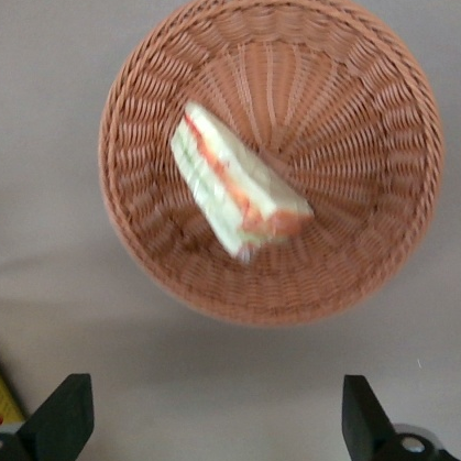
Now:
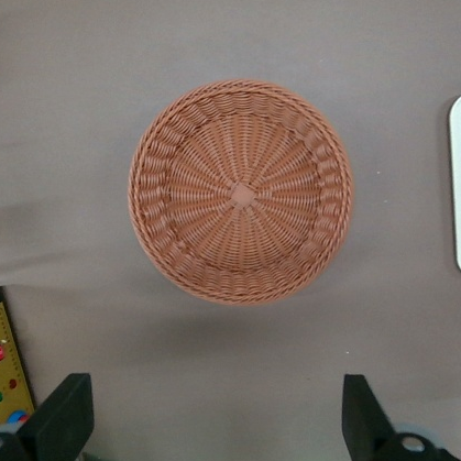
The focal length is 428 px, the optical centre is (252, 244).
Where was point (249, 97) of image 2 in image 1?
[272, 13]
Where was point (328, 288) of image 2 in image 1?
[395, 286]
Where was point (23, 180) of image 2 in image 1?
out of view
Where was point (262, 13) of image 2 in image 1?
out of view
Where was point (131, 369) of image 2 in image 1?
[142, 389]
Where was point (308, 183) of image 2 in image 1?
[369, 143]
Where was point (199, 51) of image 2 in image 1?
out of view
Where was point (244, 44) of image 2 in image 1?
out of view
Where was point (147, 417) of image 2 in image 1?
[169, 439]
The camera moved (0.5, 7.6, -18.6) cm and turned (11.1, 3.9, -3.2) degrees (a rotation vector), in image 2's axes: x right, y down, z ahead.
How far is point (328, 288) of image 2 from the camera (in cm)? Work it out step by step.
Match in image 1: (395, 286)
Lens distortion: small
Without the rotation = (395, 286) rotated by (-11.1, -3.9, 3.2) degrees = (363, 378)
Shift in y = 378 - 288 = 90 px
Pixels from centre = 378 - 244 = 134 px
Depth = (focal length * move down - pixels from centre * move ahead) / shift = (428 * 7.6 - 134 * (-18.6)) / 90 = (3252.8 - (-2492.4)) / 90 = 5745.2 / 90 = 63.8 cm
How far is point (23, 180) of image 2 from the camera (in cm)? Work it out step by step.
Match in image 1: out of view, so can't triangulate
Estimated depth: about 60.7 cm
